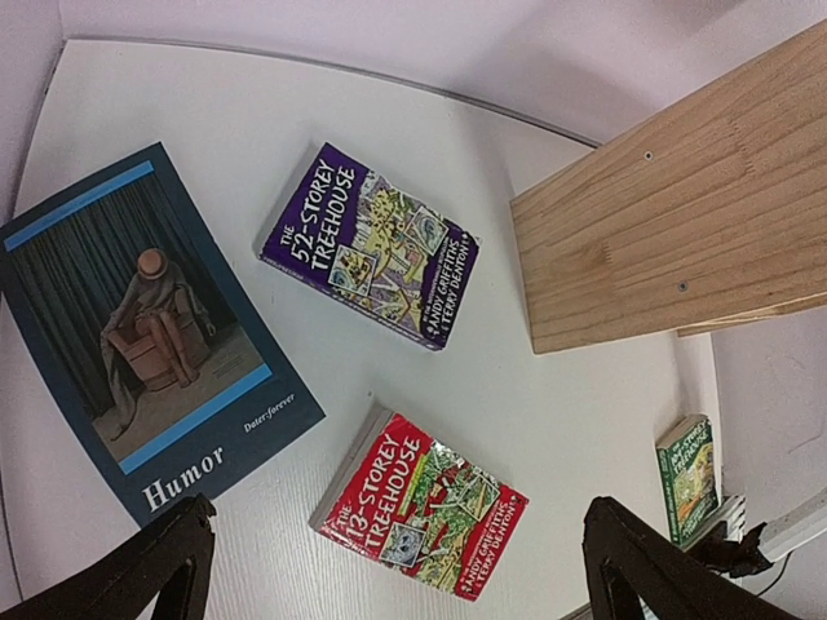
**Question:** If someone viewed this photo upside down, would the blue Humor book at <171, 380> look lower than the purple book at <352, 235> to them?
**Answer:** No

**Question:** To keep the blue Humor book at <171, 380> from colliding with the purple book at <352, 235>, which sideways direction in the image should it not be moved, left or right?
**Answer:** Right

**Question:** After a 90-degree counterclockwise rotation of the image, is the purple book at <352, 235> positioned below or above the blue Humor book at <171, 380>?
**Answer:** Above

